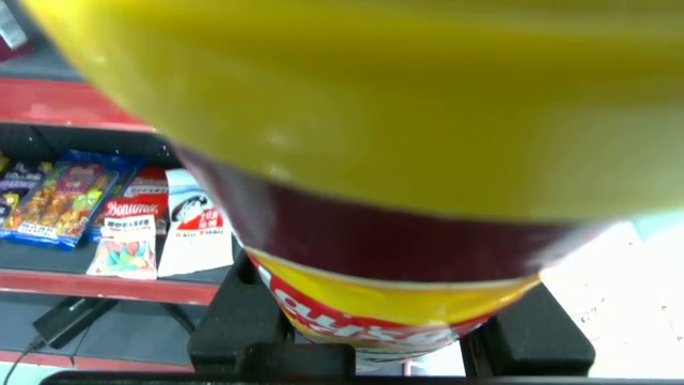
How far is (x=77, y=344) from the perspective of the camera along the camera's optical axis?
0.95m

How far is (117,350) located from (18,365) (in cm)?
25.5

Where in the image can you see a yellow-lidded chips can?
(353, 107)

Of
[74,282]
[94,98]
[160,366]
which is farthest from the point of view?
[160,366]

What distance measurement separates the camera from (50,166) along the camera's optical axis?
79.1cm

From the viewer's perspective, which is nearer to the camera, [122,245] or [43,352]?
[122,245]

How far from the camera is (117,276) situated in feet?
2.11

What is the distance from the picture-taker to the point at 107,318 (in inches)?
38.86

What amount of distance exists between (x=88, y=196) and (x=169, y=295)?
28.3cm

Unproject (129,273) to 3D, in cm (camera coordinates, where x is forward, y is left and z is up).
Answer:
(64.5, 38.6, -14.6)

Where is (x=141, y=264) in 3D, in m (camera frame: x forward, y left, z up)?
(0.650, 0.367, -0.131)

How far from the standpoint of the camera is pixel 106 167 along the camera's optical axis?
77.6 centimetres

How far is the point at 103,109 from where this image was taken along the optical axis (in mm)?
328

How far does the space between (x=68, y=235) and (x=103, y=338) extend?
44.8cm

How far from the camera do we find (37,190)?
2.382 feet

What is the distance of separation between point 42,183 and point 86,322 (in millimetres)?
450

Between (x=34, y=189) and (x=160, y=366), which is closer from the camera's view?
(x=34, y=189)

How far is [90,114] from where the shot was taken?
1.085ft
